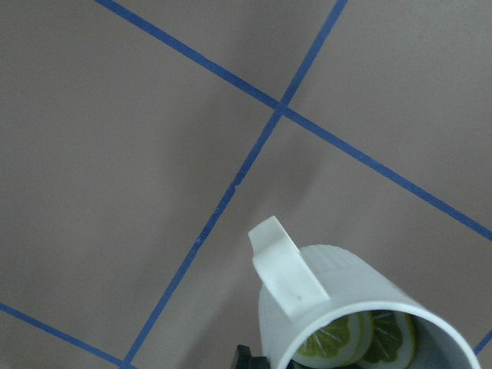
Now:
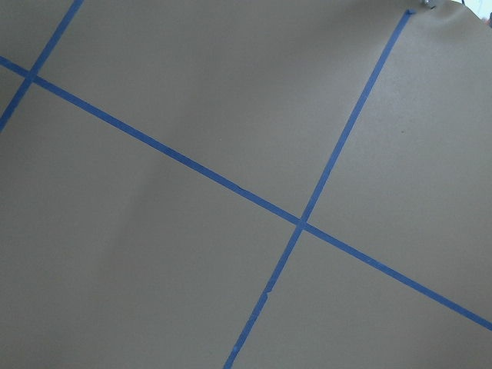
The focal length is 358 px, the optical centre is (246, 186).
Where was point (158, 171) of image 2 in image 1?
[105, 33]
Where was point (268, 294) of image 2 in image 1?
[236, 187]
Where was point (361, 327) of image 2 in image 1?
[342, 229]
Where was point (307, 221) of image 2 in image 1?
[288, 105]
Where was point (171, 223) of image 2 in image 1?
[124, 99]
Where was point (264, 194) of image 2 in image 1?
[235, 68]
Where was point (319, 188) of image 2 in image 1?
[307, 63]
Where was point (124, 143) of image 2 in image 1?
out of view
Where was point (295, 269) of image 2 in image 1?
[269, 161]
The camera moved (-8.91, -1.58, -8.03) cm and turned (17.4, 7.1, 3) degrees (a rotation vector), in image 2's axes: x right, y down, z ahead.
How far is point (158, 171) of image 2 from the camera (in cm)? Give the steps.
Same point in image 1: (105, 33)
Lens distortion: small
With the camera's turn undone = (105, 33) rotated by (-17.4, -7.1, -3) degrees = (59, 153)
Shift in x = 59 - 158 = -99 px
Pixels from centre = 59 - 246 = -187 px
Depth = (focal length · move right - pixels from centre · move ahead) / shift = (358 · (-8.91) - (-187) · (-8.03)) / (-99) = (-3189.78 - 1501.61) / (-99) = -4691.39 / (-99) = 47.4 cm
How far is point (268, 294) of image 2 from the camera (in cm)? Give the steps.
Same point in image 1: (236, 187)
Lens distortion: small
With the camera's turn undone = (236, 187) rotated by (-17.4, -7.1, -3) degrees = (192, 302)
Shift in x = 192 - 268 = -76 px
Pixels from centre = 192 - 246 = -54 px
Depth = (focal length · move right - pixels from centre · move ahead) / shift = (358 · (-8.91) - (-54) · (-8.03)) / (-76) = (-3189.78 - 433.62) / (-76) = -3623.4 / (-76) = 47.7 cm
